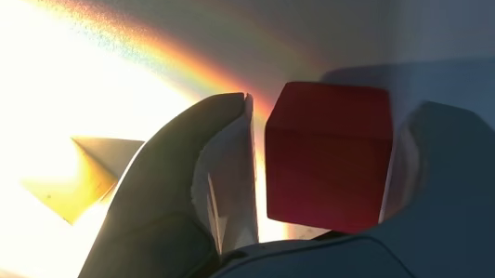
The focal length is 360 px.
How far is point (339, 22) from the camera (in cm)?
13.0
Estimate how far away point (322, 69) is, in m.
0.141
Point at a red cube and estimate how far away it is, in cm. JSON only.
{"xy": [329, 155], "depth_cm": 10.9}
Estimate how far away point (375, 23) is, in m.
0.127
